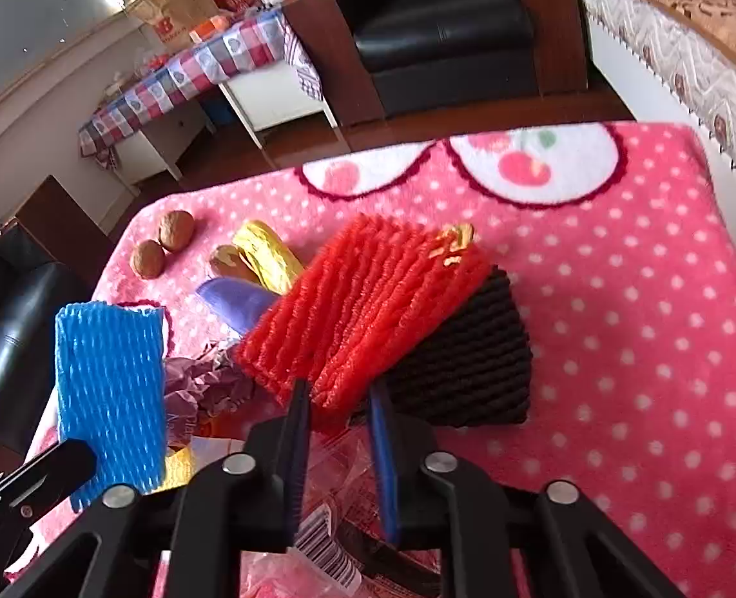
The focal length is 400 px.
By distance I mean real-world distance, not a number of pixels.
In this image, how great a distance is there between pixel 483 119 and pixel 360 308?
122.0cm

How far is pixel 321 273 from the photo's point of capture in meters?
0.149

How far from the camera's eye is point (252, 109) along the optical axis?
1432 millimetres

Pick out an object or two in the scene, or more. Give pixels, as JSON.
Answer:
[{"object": "squashy red foam net", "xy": [364, 304]}]

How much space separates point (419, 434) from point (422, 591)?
68 millimetres

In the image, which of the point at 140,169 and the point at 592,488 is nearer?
the point at 592,488

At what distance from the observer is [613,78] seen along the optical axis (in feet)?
2.757

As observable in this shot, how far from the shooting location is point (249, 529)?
0.205 feet

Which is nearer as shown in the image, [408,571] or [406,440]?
[406,440]

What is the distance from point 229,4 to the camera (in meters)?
1.473

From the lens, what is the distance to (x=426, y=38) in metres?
1.012

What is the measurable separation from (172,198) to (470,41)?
3.428 ft

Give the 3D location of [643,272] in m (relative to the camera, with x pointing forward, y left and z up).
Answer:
(0.168, -0.142, 0.013)

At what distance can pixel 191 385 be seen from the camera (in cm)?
18.1

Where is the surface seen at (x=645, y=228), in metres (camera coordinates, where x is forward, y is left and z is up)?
(0.179, -0.155, 0.038)

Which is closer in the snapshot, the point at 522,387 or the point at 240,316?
the point at 522,387

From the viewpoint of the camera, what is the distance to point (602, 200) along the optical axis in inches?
7.88

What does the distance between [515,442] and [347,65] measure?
1.309 m
